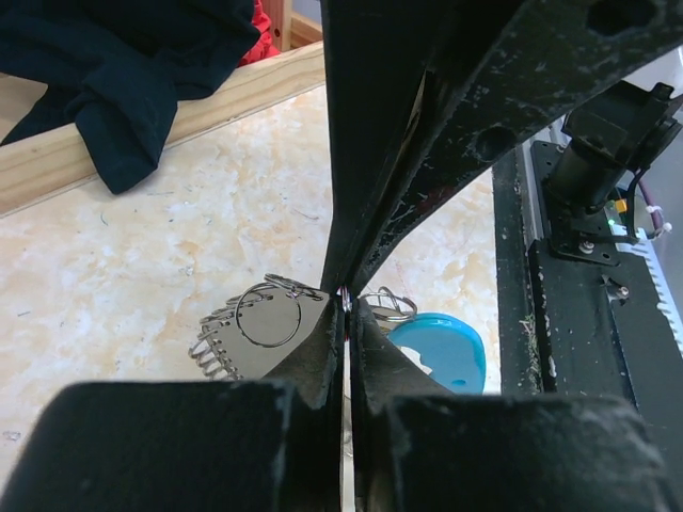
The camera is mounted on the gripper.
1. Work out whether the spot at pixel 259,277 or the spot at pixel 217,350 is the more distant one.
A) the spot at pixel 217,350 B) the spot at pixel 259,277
B
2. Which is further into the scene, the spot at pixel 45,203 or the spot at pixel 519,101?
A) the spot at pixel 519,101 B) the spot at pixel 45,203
B
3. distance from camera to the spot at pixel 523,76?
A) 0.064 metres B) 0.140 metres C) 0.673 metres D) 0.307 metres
A
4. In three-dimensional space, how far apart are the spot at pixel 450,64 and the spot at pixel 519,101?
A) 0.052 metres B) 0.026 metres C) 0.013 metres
C
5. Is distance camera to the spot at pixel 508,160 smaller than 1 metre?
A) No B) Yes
B
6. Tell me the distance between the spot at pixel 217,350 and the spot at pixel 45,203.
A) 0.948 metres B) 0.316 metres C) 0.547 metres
B
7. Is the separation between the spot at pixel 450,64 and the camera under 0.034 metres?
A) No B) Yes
A
